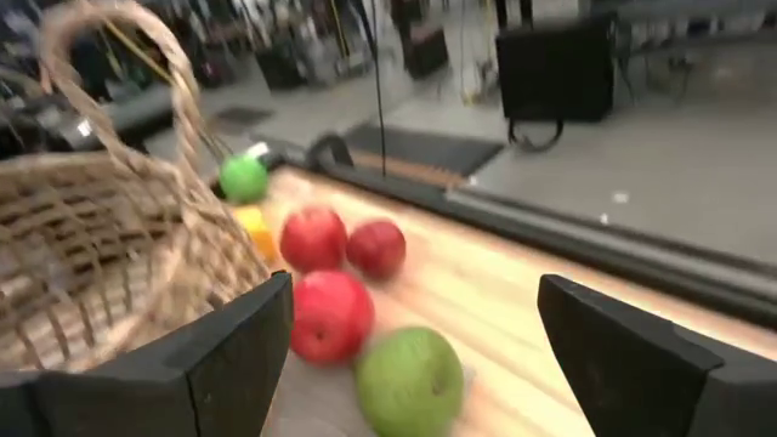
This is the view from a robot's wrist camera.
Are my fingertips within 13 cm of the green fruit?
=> No.
